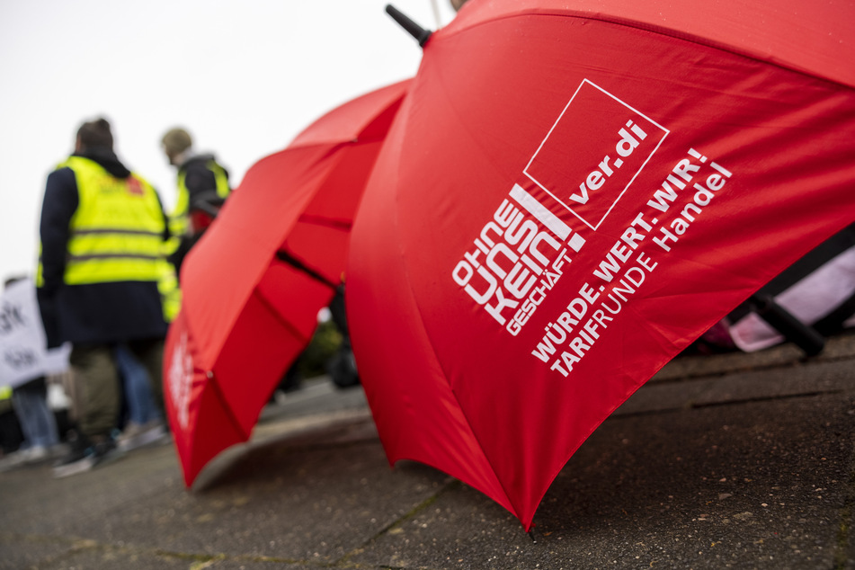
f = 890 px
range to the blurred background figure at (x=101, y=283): 4.24 metres
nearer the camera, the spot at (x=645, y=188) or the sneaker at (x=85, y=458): the spot at (x=645, y=188)
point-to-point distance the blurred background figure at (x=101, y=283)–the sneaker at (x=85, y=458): 0.91 metres
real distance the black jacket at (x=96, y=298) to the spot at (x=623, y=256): 2.96 metres
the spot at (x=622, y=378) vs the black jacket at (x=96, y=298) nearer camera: the spot at (x=622, y=378)
